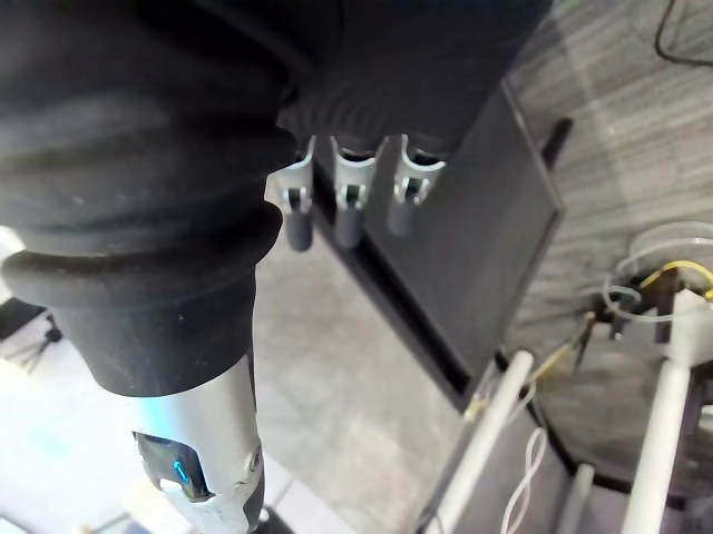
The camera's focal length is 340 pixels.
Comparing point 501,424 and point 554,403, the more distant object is point 554,403.
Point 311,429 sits 11 inches from the camera.
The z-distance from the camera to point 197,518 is 3 inches.
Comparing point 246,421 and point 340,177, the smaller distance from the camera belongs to point 246,421.
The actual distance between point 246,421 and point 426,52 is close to 3 inches.
